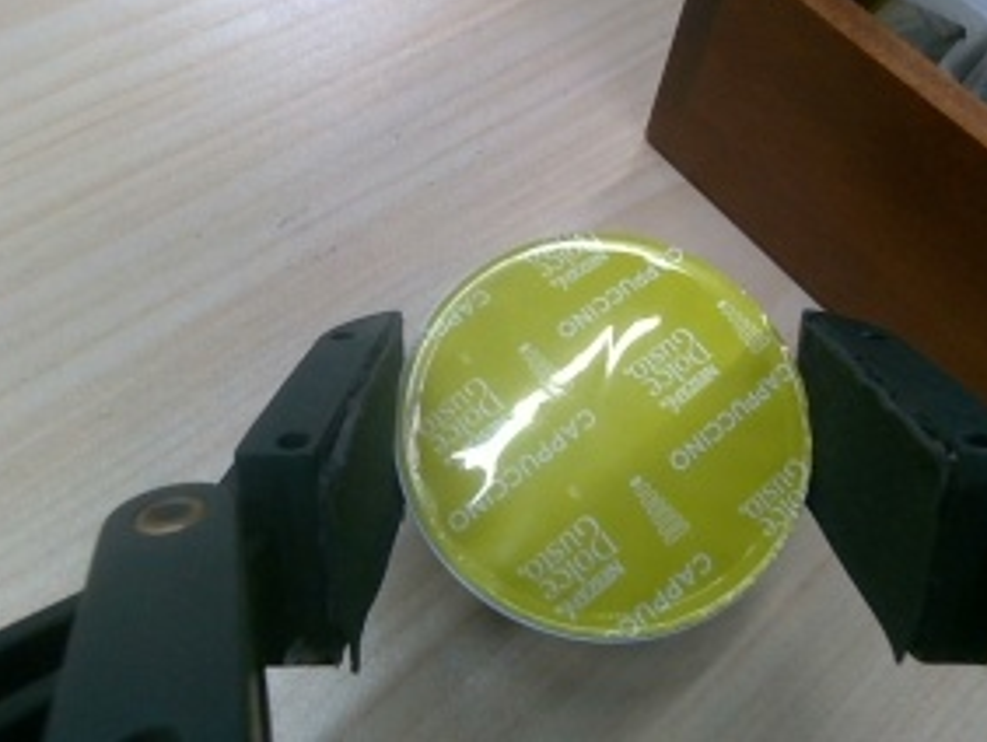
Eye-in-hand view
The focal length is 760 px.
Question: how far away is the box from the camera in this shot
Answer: Around 0.118 m.

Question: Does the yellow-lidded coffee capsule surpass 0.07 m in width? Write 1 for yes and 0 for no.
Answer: 0

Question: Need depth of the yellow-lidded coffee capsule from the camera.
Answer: I'd say 0.081 m.

